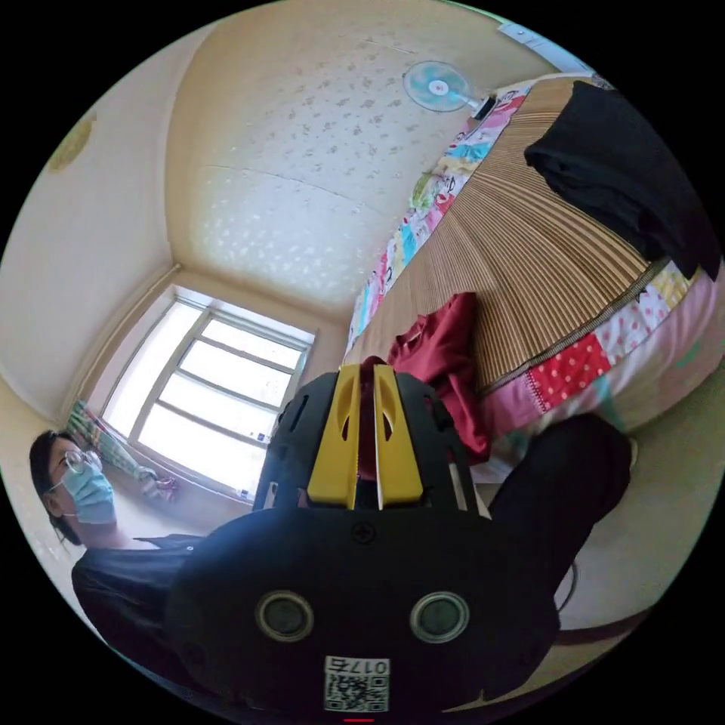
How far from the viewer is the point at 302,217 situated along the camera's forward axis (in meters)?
1.37

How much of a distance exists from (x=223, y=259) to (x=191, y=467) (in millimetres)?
2000

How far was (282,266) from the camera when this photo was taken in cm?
178.5

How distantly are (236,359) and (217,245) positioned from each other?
1188mm

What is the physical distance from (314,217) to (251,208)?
574 millimetres

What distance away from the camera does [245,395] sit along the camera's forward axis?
69.76 inches

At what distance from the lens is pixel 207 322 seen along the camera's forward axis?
1957mm

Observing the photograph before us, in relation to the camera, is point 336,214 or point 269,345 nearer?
point 336,214

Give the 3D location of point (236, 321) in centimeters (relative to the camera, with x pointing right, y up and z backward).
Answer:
(-137.7, 51.1, -205.1)

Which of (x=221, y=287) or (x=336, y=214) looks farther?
(x=221, y=287)

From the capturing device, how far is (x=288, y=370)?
2.00 metres

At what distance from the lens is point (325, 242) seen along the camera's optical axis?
154.4 cm

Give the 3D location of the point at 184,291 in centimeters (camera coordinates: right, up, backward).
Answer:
(-205.9, 88.0, -183.9)

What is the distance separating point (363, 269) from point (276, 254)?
0.82m

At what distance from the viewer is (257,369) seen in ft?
6.31

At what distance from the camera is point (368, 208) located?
1.26 m
